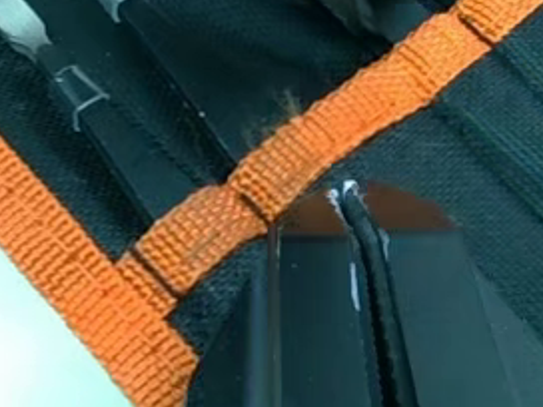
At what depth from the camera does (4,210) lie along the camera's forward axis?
11.1 centimetres

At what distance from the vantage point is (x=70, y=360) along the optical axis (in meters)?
0.10

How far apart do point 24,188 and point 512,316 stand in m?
0.07

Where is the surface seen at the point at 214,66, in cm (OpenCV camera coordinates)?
(-0.9, -2.1, 12.1)

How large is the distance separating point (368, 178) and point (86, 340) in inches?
1.78

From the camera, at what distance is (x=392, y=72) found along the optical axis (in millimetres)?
121

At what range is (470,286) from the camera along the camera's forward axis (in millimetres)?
74

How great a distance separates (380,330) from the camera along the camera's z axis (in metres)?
0.07

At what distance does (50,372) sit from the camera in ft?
0.34

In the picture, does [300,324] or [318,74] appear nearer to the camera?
[300,324]

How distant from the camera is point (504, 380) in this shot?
0.07 metres

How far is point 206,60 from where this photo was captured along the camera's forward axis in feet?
0.40

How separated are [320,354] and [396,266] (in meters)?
0.01

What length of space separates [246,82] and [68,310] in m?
0.04

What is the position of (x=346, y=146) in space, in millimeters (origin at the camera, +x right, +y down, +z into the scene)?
(11, -9, 116)

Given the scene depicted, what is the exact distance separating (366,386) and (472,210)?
5.6 centimetres

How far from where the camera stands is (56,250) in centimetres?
11.0

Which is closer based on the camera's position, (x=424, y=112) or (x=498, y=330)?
(x=498, y=330)

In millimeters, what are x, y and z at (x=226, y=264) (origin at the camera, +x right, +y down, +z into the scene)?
(-6, 8, 110)

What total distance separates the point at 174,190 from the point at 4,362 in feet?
0.11

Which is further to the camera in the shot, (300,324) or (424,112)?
(424,112)
